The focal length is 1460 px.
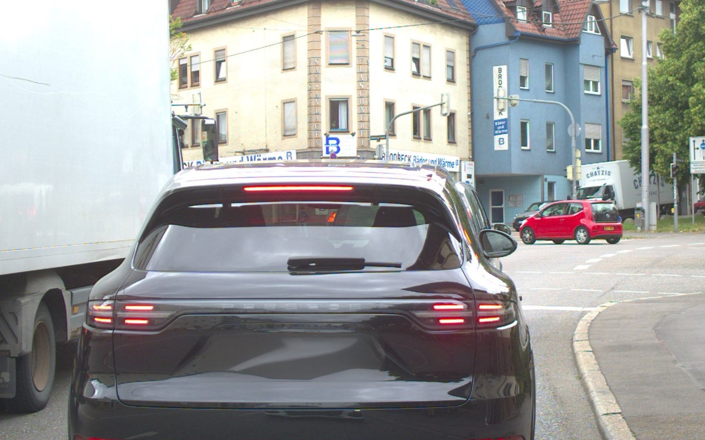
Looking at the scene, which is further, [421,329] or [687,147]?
[687,147]

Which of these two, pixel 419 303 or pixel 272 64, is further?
pixel 272 64

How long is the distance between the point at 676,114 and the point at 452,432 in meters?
61.6

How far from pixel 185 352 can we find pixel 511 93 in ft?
241

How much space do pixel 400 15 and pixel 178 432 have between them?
66505 mm

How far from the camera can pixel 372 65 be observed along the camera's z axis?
69.1 m

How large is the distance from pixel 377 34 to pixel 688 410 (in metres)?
60.7

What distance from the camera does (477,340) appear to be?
18.4 feet

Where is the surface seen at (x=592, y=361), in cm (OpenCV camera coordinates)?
(199, 117, 1214)

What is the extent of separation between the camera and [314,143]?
229ft

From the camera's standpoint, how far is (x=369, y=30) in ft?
227

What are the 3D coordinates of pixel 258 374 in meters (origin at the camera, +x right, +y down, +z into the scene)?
(-0.36, 0.59, 5.60)

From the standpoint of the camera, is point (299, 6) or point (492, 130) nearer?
point (299, 6)

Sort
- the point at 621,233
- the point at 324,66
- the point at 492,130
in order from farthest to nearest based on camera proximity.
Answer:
the point at 492,130 > the point at 324,66 > the point at 621,233

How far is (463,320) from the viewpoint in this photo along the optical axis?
5634mm

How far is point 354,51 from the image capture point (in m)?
69.1

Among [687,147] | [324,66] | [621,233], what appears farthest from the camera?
[324,66]

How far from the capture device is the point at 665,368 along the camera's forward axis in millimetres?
11389

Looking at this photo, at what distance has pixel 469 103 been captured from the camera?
7731 cm

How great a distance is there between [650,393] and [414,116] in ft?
204

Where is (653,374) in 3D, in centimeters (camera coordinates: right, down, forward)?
(229, 117, 1108)

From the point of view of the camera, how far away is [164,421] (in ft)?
18.5

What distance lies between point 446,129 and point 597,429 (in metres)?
66.3
